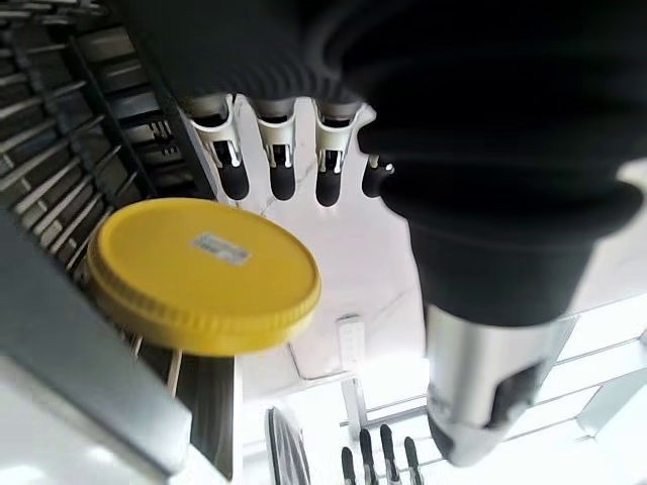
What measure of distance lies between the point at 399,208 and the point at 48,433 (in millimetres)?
112

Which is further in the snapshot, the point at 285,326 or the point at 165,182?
the point at 165,182

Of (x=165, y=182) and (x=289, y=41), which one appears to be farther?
(x=165, y=182)

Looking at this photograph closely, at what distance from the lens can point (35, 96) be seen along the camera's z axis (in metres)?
0.236

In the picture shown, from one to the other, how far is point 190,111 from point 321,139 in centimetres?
5.6

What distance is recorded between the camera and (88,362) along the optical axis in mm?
100

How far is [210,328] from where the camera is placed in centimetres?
20.7

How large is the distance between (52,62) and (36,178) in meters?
0.112

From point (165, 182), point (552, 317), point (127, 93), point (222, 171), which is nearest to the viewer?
point (552, 317)

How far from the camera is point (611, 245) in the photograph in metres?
0.931

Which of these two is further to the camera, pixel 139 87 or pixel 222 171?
pixel 139 87

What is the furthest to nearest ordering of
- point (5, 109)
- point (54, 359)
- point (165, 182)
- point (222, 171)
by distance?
point (165, 182) > point (5, 109) > point (222, 171) > point (54, 359)

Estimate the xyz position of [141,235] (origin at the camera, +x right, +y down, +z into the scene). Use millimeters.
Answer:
(-153, -21, 260)

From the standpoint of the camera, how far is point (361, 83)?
61mm

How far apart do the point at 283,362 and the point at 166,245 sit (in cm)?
63.9

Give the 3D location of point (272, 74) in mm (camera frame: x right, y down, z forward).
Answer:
(-13, -43, 73)

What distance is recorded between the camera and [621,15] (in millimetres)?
37

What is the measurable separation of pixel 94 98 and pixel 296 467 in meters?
0.484

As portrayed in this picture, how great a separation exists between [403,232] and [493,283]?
0.684 meters

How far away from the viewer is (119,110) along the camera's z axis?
1.077 feet

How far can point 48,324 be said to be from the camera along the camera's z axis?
0.087 meters

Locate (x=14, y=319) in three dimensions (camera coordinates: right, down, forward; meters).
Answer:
(-0.077, 0.014, 0.078)

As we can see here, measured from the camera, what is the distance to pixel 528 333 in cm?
6.2
